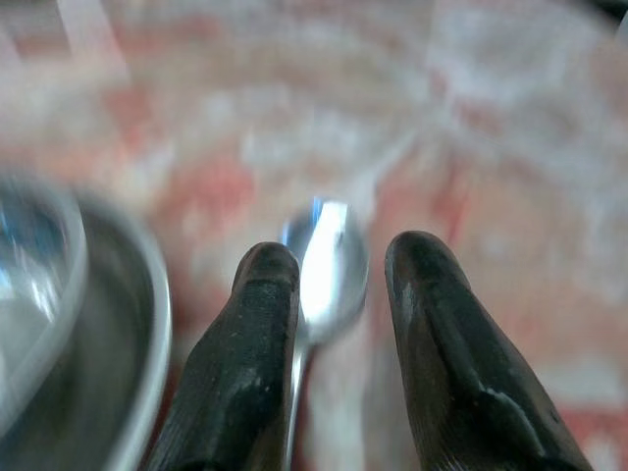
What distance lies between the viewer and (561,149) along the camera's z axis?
234 millimetres

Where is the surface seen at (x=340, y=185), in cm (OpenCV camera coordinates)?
(1.4, -2.7, 21.6)

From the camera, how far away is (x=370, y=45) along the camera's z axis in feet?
1.184

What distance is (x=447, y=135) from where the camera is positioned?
0.248 metres

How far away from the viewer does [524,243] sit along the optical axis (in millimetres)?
182

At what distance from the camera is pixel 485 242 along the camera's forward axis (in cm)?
18.3

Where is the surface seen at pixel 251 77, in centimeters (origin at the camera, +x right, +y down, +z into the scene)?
(-5.2, -12.9, 32.0)

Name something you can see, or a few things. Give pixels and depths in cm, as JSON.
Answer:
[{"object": "spoon", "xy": [330, 264], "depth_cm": 15.1}]

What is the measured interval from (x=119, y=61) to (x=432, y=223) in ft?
1.077

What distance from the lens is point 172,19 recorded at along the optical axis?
17.50 inches

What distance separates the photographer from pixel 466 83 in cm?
29.9

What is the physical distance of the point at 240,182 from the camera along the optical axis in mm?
222

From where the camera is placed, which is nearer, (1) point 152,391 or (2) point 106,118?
(1) point 152,391

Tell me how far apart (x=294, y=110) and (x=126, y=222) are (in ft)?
0.527

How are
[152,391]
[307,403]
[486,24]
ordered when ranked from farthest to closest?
[486,24] → [307,403] → [152,391]

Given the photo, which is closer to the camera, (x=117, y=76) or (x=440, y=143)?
(x=440, y=143)

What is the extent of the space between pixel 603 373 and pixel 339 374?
9.3 cm

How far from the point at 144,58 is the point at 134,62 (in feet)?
0.033
